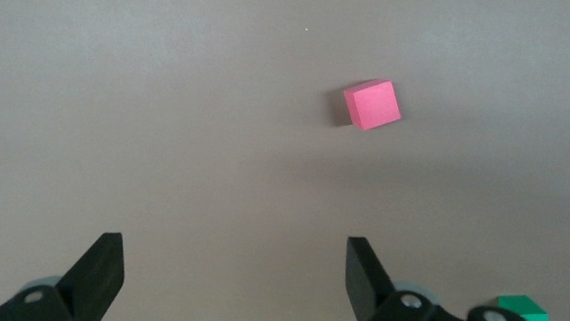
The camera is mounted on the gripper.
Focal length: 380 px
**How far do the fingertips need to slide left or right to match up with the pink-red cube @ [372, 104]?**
Right 17.6 cm.

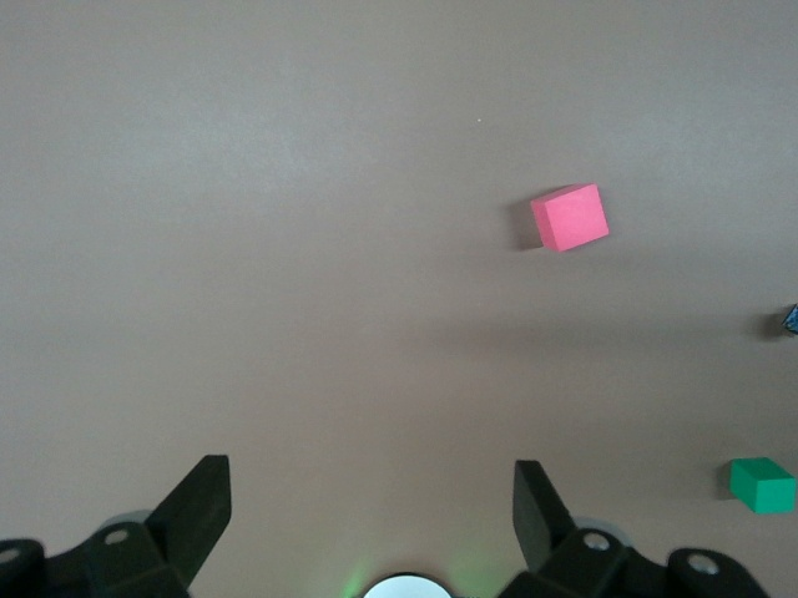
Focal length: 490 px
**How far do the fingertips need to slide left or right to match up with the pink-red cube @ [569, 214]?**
Right 19.3 cm.

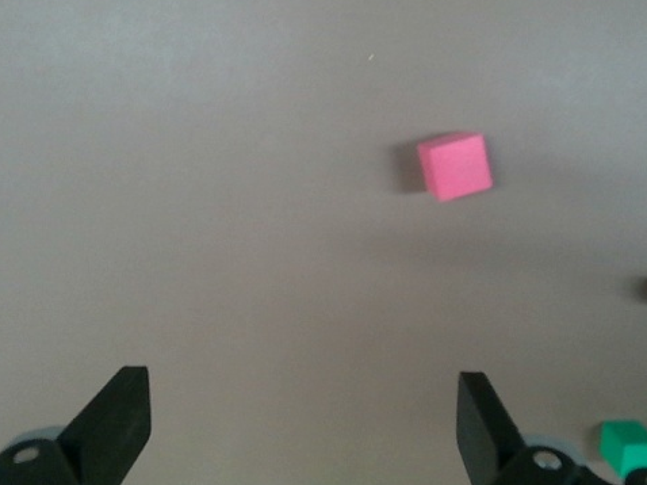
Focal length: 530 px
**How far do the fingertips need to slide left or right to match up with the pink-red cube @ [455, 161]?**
Right 13.7 cm.

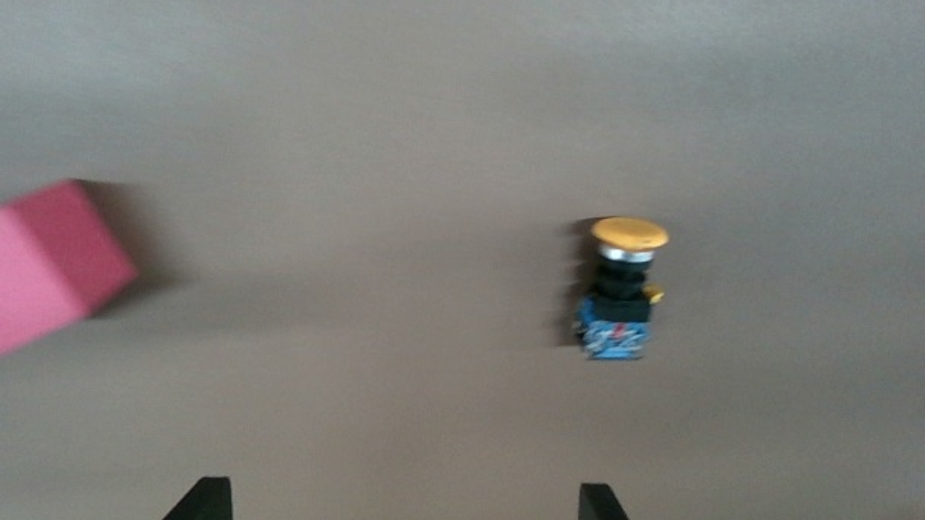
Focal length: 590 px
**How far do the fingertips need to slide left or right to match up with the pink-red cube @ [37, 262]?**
Left 17.3 cm.

